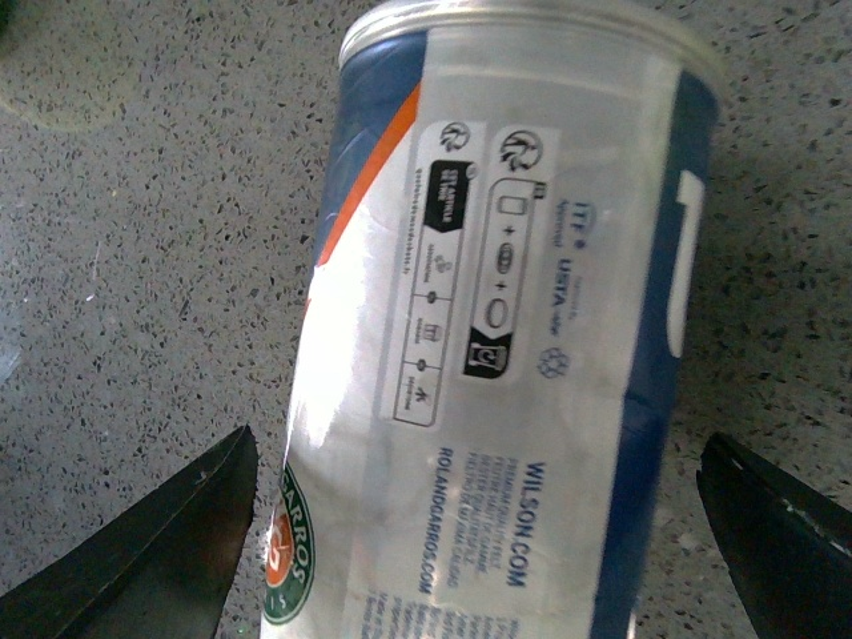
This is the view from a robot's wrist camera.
In gripper terms, how much left/right and up/down until the tool tip points at the can, in cm? Roughly is fine. Return JSON. Count right and down as positive.

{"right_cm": 0, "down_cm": -3}

what is distance of the can to the camera
(in cm) Roughly is fine. Return JSON.

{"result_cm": 7}

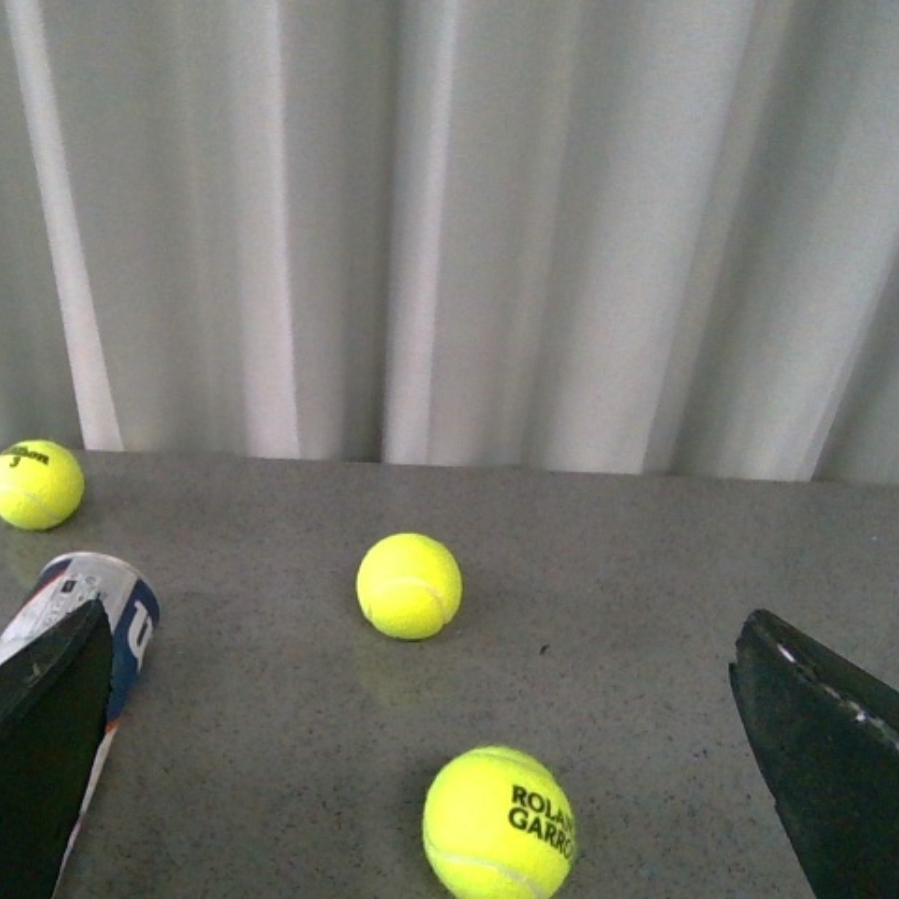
In gripper terms, how much left/right and up/down until the tool tip points at the ball at 501,834, in cm? Roughly is fine. Return JSON. Count right and down as positive.

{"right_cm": 5, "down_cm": 22}

what is distance of the ball at 501,834 to the camera
(in cm) Roughly is fine. Return JSON.

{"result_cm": 31}

